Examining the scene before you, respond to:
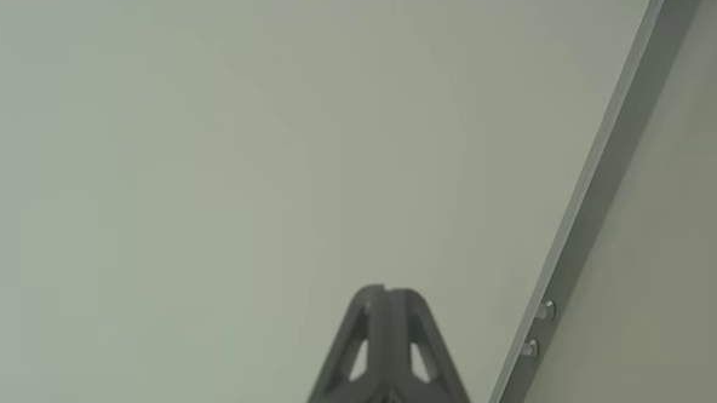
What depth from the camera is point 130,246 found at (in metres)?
0.883

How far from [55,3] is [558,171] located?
0.707 meters

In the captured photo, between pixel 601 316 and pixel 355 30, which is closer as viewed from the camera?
pixel 355 30

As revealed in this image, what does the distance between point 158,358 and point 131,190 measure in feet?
1.000

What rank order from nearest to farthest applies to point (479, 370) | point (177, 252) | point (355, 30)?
1. point (355, 30)
2. point (177, 252)
3. point (479, 370)

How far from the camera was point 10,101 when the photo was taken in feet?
2.580

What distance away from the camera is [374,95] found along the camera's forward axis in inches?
32.10

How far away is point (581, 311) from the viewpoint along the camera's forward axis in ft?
3.130

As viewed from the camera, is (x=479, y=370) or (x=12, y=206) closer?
(x=12, y=206)

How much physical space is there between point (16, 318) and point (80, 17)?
19.07 inches

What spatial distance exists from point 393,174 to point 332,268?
17.9 centimetres

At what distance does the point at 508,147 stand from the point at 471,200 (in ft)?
0.309

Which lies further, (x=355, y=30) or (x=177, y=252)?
(x=177, y=252)

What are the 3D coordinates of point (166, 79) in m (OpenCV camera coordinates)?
(-0.250, -0.157, 0.790)

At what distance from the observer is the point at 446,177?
871mm

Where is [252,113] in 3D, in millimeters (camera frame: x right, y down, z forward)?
(-143, -117, 815)

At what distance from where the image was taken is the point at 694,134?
76.8cm

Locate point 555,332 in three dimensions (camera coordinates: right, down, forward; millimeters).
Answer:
(346, 231, 1018)

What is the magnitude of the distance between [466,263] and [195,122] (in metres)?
0.458

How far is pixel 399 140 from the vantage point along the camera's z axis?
2.766 ft

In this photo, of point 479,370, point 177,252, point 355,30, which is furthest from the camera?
point 479,370

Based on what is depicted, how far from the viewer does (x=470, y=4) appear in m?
0.772

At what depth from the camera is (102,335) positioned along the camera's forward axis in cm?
94.5
